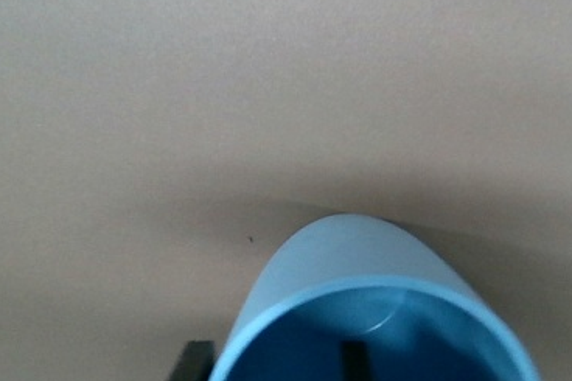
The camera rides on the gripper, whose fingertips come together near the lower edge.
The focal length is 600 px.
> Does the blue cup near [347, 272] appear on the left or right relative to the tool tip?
right
